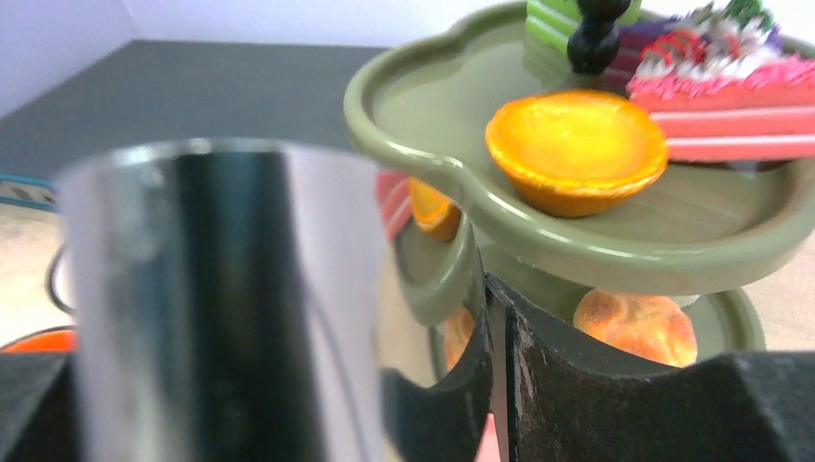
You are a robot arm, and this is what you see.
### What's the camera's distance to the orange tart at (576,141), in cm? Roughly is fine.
I'd estimate 16 cm.

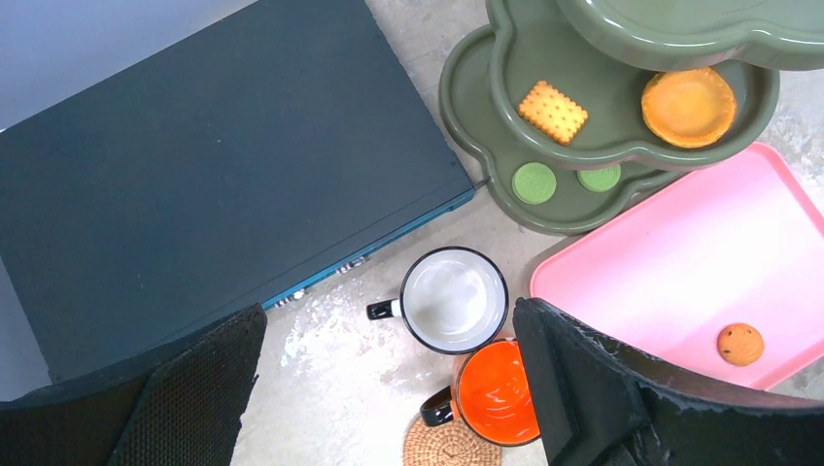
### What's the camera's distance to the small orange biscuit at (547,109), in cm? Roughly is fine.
I'd estimate 31 cm.

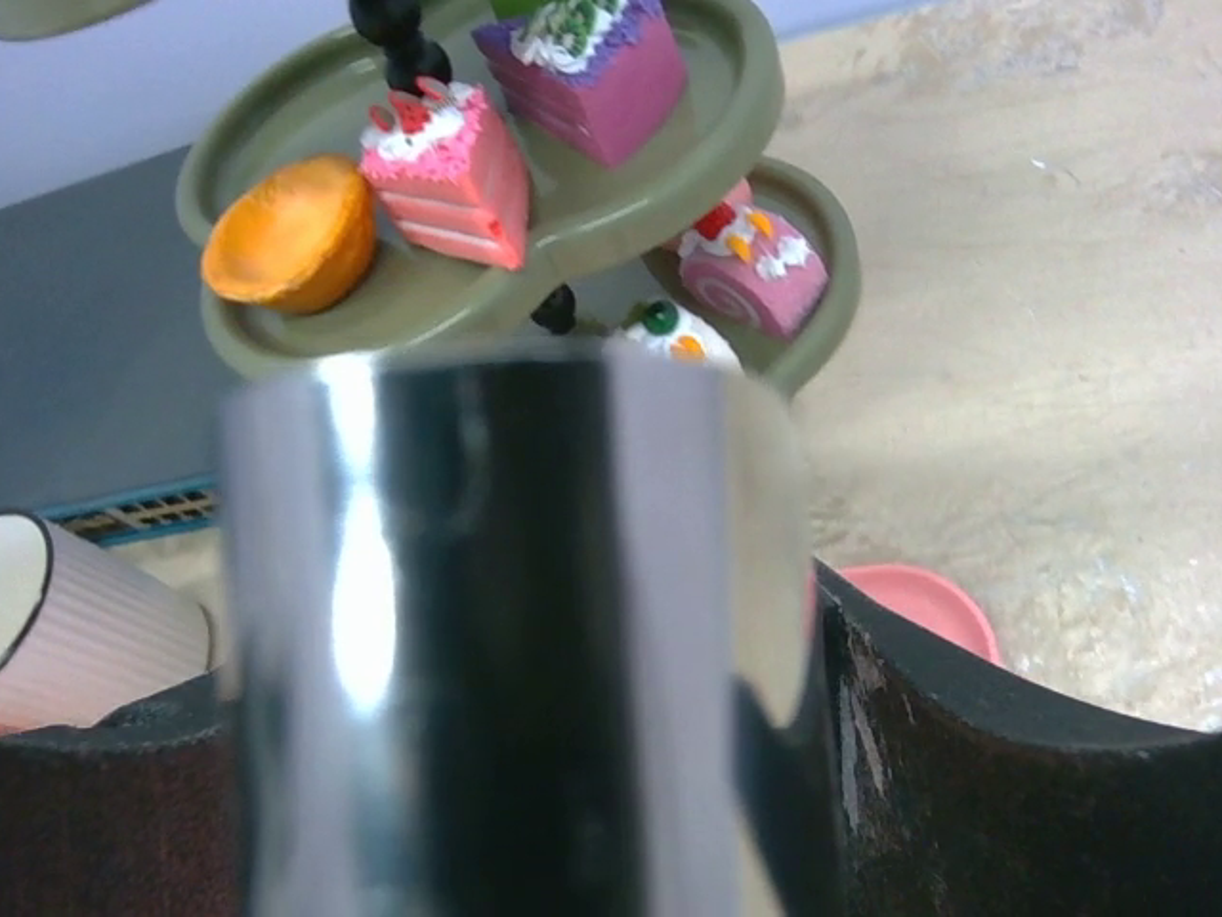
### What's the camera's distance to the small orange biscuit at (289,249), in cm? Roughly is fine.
I'd estimate 27 cm.

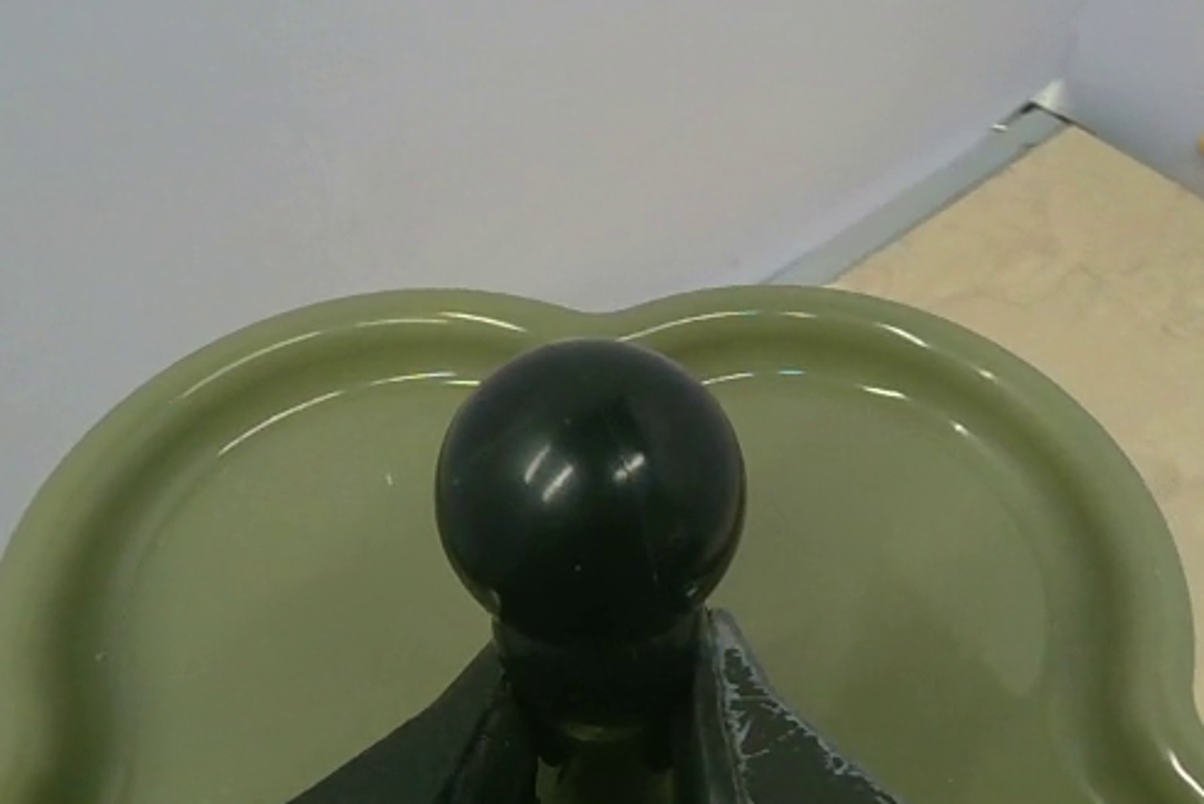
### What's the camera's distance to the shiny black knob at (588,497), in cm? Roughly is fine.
I'd estimate 9 cm.

